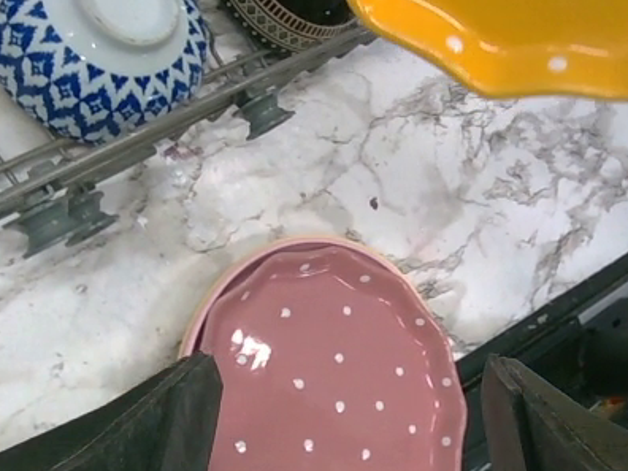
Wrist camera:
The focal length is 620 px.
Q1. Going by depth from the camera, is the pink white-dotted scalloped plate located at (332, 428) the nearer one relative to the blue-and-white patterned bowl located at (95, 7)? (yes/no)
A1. No

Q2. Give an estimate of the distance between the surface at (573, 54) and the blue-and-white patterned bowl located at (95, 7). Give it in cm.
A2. Around 22.0cm

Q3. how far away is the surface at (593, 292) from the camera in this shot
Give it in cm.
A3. Around 59.8cm

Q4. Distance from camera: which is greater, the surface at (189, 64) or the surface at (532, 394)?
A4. The surface at (189, 64)

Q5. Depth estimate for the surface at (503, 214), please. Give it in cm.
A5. Around 54.3cm

